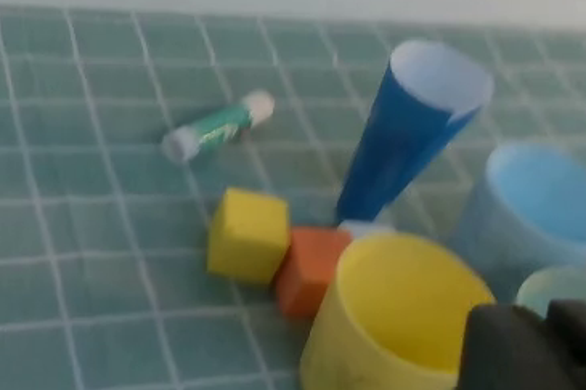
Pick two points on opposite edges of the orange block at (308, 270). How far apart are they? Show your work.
Real size ≈ 5.0 cm
Edge pixels: (294, 316), (322, 228)
Apparent size = √((322 − 294)² + (316 − 228)²) = 92 px
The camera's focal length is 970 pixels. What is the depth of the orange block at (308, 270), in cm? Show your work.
Depth = focal length × real size ÷ apparent size = 970 × 5.0 ÷ 92 = 52.7 cm
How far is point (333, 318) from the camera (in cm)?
45.9
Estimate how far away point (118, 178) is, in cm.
58.0
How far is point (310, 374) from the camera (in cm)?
48.6
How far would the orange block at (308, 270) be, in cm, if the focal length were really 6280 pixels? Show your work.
Depth = focal length × real size ÷ apparent size = 6280 × 5.0 ÷ 92 = 341.3 cm
